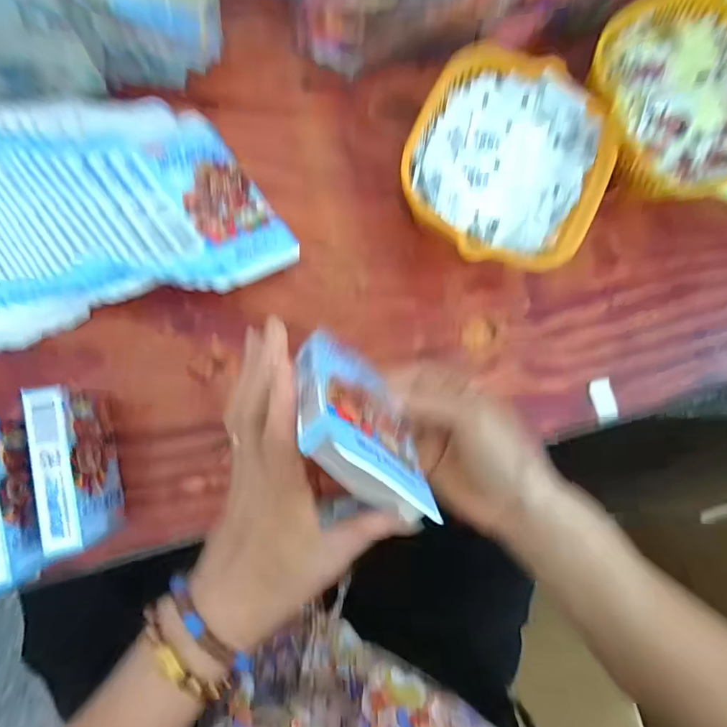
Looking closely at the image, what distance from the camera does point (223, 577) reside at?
0.249m

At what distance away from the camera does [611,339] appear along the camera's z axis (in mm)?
388

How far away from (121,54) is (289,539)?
325 millimetres

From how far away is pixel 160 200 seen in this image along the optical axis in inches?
12.56

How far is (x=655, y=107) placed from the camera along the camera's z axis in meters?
0.352

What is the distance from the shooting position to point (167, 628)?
25.5cm

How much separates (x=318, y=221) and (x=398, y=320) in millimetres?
98

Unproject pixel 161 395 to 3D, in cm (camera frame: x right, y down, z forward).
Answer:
(-14.6, 2.3, 34.1)

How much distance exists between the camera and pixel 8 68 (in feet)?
0.999

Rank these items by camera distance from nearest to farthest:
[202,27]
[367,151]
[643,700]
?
[643,700], [202,27], [367,151]

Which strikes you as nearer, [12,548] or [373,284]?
[12,548]

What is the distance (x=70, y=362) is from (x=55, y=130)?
0.154 m

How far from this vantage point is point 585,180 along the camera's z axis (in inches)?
13.68

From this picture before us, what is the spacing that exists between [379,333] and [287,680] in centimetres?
25.6

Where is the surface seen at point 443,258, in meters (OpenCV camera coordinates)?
(0.063, -0.082, 0.370)

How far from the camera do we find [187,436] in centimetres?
34.0

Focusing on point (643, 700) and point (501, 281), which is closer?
point (643, 700)

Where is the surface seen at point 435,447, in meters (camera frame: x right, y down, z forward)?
(0.049, 0.057, 0.315)

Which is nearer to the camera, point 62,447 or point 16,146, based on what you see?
point 62,447

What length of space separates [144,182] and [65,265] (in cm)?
7.5

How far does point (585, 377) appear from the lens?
38.0 cm

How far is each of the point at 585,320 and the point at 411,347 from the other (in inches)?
5.85

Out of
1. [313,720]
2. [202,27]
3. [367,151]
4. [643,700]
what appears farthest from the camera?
[367,151]
